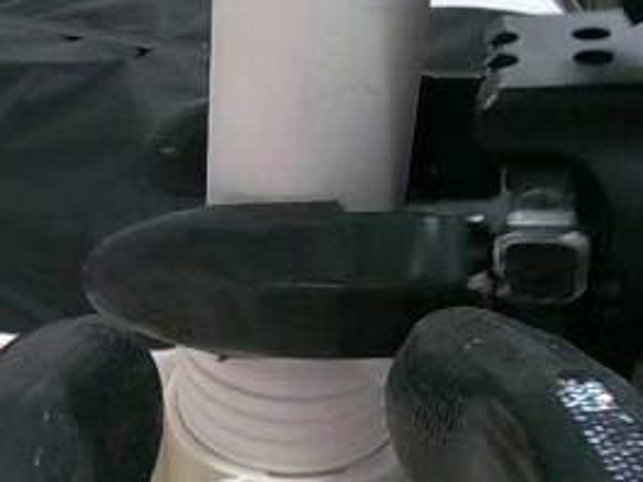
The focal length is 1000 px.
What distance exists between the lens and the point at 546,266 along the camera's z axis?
0.150 meters

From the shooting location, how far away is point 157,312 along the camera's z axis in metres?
0.162

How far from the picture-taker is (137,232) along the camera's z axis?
165mm

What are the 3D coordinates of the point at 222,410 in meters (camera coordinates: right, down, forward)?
(-0.019, 0.032, 0.186)

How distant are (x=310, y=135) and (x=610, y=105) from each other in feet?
0.152

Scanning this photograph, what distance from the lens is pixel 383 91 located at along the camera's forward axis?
0.561 feet

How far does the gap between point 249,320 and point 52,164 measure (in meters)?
0.201

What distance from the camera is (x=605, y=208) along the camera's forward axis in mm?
155

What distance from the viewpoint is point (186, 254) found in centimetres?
15.8

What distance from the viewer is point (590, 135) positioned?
154 mm

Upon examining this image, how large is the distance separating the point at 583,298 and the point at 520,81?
0.034 metres

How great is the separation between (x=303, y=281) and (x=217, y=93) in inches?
1.72

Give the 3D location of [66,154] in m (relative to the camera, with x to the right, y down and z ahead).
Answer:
(-0.088, -0.030, 0.341)

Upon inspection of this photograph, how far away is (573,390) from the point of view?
0.246 feet

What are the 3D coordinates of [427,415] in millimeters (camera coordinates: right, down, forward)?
(9, 15, 86)

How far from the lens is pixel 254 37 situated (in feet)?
0.545
